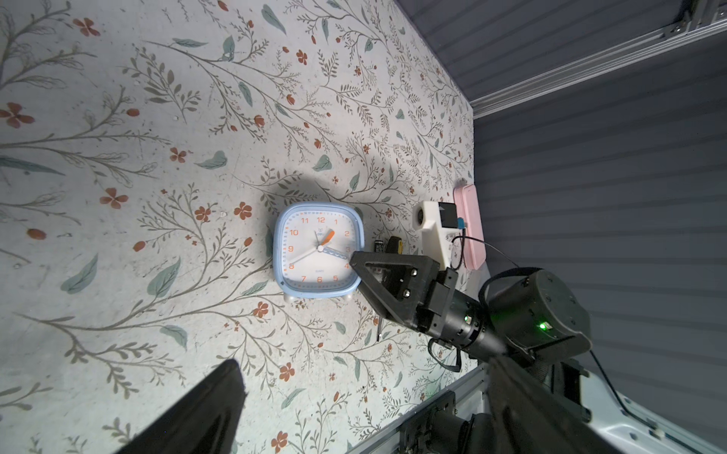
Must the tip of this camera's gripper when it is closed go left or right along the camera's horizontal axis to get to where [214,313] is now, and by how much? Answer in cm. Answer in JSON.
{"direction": "left", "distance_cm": 13.1}

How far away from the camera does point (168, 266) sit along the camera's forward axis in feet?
0.67

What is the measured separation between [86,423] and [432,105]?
649mm

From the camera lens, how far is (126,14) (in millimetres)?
195

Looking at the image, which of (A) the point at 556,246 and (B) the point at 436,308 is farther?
(A) the point at 556,246

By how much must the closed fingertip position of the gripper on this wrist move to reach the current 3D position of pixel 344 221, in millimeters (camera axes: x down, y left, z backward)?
(-56, 18, -165)

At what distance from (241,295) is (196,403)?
185mm

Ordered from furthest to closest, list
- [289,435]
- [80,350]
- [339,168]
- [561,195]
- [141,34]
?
[561,195], [339,168], [289,435], [141,34], [80,350]

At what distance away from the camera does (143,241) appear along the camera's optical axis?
0.633 feet

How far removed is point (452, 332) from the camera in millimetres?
263

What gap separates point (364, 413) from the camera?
35.2 cm

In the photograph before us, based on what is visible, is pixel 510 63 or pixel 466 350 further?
pixel 510 63

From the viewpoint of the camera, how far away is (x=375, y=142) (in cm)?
41.0

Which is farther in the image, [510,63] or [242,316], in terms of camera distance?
[510,63]

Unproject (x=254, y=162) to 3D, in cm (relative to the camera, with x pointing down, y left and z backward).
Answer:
(-6.2, 11.1, -26.1)

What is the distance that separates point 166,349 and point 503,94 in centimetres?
88.5

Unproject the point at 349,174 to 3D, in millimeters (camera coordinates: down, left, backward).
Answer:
(-70, 18, -363)

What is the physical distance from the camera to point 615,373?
0.53m

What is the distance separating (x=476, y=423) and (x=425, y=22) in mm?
738

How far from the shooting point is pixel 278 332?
268mm

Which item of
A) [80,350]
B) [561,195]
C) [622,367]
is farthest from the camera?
[561,195]

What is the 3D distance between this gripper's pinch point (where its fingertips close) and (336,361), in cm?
25.3

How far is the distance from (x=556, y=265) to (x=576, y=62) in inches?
18.30

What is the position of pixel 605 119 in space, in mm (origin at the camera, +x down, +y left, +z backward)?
(-239, -578, -604)

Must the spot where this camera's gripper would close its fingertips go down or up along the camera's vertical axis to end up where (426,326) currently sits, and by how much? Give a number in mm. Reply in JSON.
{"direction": "down", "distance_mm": 37}

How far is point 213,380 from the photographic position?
0.08 metres

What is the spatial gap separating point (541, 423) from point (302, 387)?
272 millimetres
